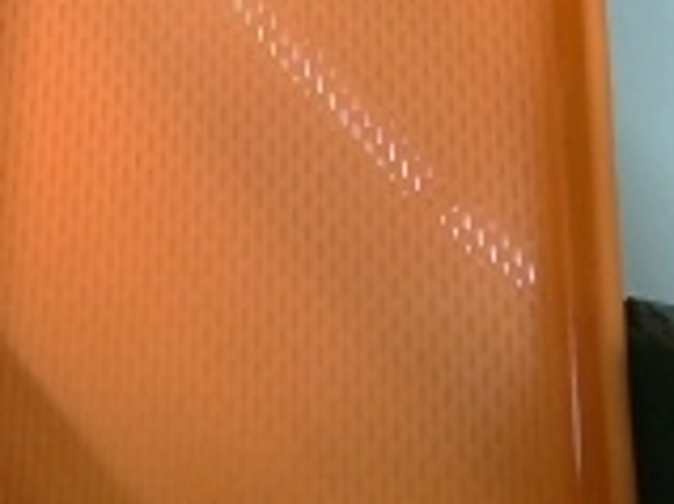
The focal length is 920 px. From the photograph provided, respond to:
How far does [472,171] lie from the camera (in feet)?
0.309

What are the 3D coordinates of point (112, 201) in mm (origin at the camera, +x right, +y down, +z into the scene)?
(-22, -5, 87)

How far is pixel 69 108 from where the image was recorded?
0.290ft

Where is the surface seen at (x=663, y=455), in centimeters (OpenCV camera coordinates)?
(2.8, 1.8, 8.7)

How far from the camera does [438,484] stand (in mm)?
87

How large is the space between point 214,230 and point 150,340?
0.012 meters

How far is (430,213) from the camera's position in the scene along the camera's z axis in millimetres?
92

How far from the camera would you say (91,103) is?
8.9cm

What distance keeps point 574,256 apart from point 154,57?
4.5cm

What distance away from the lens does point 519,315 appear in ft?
0.301

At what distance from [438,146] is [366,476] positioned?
3.3 cm

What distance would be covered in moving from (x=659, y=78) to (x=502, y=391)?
9.1cm

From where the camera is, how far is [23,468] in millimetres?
80

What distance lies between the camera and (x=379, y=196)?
92 millimetres

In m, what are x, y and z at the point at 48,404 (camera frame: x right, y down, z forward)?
(-0.027, 0.014, 0.082)

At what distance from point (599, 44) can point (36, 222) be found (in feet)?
0.188

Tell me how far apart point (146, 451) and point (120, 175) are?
0.027m

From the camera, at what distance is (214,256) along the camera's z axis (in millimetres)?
88
